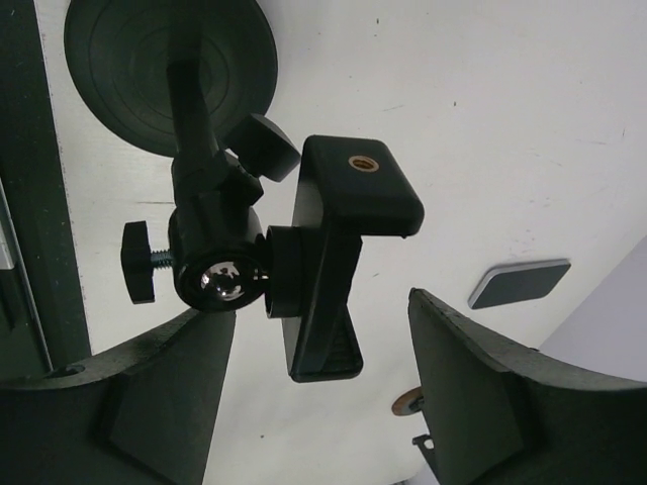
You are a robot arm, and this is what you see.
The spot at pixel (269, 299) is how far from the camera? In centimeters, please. 11.3 centimeters or so.
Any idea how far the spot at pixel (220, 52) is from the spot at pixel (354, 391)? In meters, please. About 0.504 meters, straight-line.
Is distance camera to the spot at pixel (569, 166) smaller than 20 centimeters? No.
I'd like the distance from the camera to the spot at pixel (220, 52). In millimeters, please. Roughly 226 millimeters from the viewpoint.
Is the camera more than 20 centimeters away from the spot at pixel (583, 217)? Yes.
